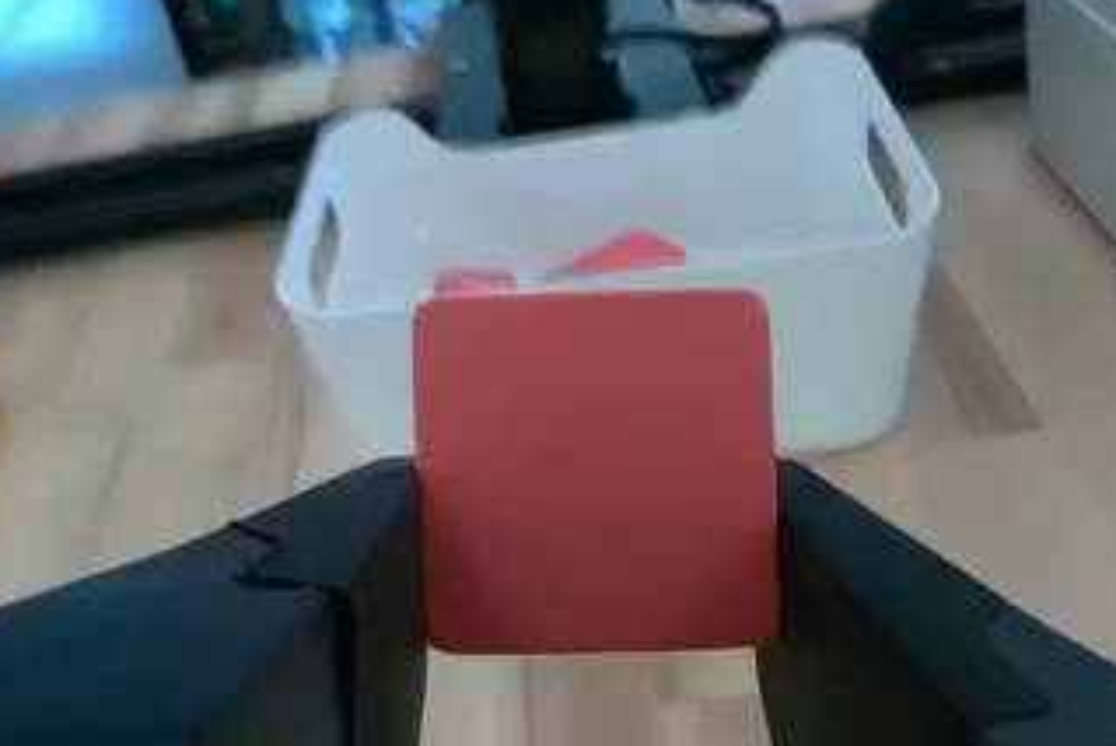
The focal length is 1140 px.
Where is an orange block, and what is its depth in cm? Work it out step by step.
Pixel: (589, 390)
Edge pixels: (592, 297), (600, 651)
Size in pixels = √((600 - 592)² + (651 - 297)²) = 354 px
True size ≈ 2.9 cm
Depth = focal length · true size / size in pixels = 1140 · 2.9 / 354 = 9.3 cm
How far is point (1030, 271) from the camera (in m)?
0.41
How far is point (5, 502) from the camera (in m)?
0.41
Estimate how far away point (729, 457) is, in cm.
9.1
